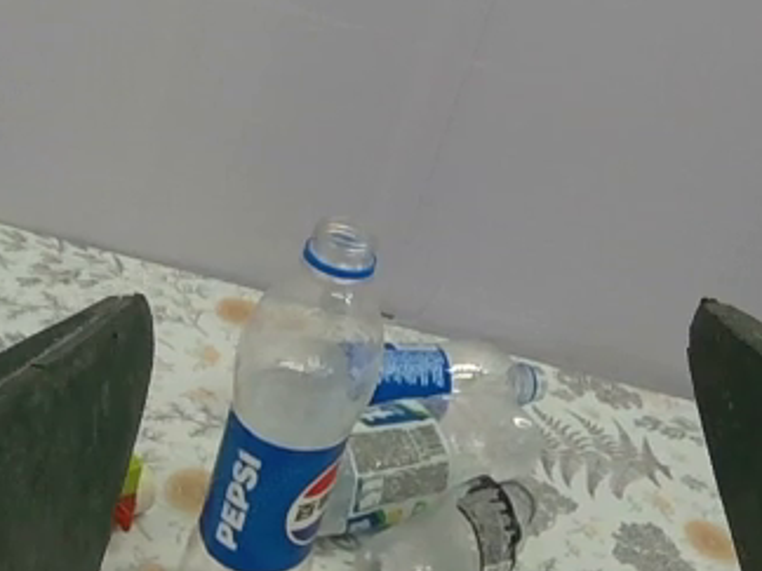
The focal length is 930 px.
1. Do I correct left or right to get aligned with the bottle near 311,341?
left
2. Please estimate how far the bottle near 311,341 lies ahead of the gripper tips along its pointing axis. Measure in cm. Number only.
12.0
